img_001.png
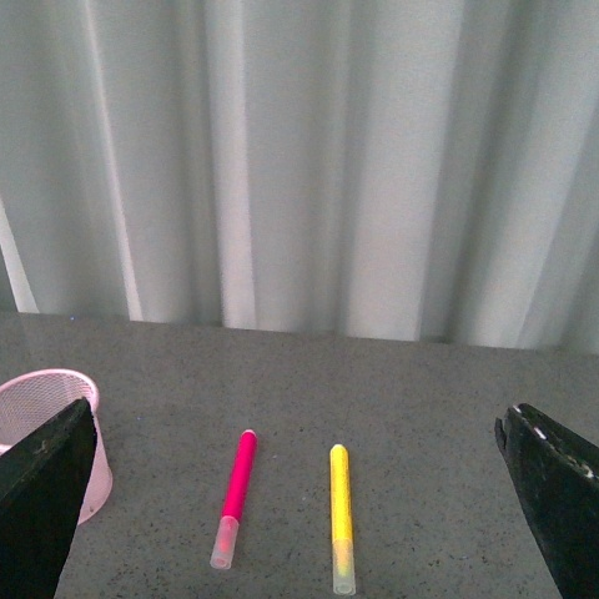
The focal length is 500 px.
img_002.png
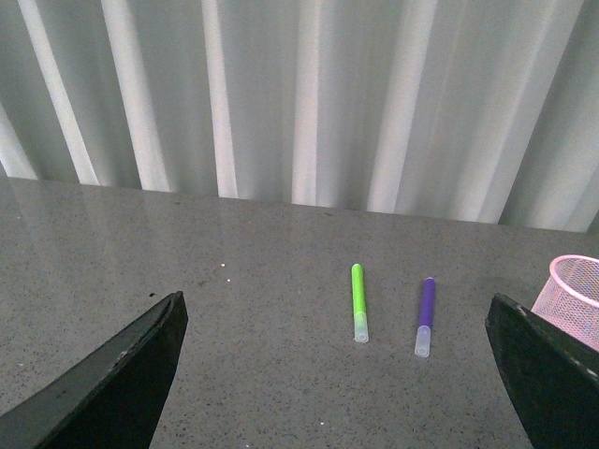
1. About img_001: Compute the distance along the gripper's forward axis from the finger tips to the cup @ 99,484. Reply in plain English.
It's 20.3 centimetres.
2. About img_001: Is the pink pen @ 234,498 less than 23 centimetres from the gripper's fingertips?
Nope.
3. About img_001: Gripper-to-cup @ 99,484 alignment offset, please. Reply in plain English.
Correction is 13.3 centimetres left and 26.3 centimetres down.
